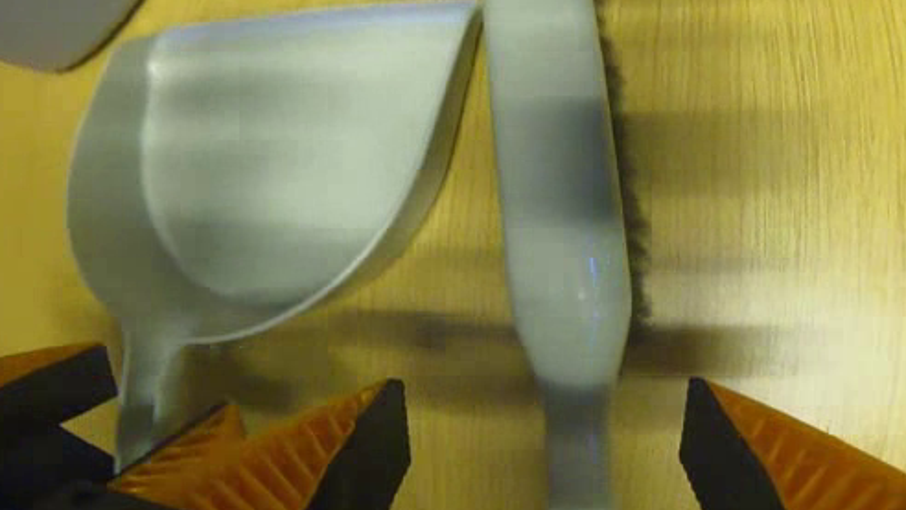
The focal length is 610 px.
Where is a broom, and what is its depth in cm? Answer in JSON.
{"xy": [562, 210], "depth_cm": 16.9}
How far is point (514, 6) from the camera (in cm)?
18.2
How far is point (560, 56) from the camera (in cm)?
17.7
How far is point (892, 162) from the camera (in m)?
0.176
